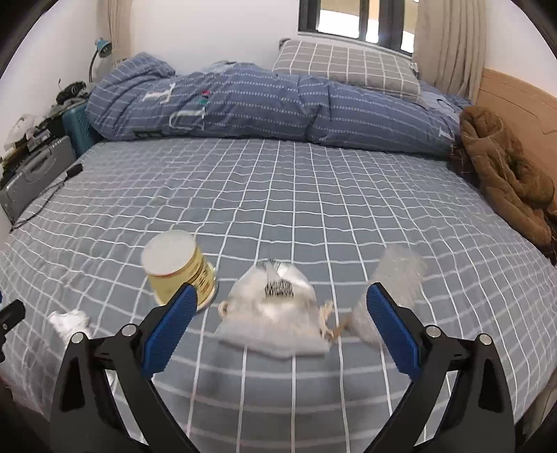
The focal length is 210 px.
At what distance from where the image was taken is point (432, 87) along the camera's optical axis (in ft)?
2.40

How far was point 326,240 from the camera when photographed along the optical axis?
323 mm

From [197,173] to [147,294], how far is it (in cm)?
33.1

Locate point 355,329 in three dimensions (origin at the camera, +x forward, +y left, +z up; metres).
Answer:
(0.194, -0.074, -0.104)

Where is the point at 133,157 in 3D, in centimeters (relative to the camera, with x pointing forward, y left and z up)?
(56.7, 50.5, 23.4)

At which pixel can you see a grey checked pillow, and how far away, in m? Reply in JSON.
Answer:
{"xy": [345, 66], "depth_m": 0.649}

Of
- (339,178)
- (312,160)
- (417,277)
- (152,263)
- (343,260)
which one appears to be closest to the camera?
(152,263)

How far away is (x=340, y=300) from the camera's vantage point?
0.793 feet

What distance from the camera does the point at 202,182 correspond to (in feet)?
1.46

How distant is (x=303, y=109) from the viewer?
576mm

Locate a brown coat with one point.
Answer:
(505, 174)

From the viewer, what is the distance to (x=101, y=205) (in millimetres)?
364

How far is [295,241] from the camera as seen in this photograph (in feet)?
1.04

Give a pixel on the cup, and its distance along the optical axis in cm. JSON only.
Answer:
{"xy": [178, 268], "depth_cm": 18.4}

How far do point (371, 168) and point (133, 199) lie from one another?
2.022 feet

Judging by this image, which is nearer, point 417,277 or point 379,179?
point 417,277

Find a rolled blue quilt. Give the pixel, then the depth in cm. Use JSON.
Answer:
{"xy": [272, 105], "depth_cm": 57.0}

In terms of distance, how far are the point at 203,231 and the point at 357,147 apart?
56.9cm

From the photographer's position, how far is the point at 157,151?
598mm

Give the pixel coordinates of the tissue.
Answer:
(70, 322)

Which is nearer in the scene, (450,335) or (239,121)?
(450,335)

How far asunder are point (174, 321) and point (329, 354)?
17.5cm
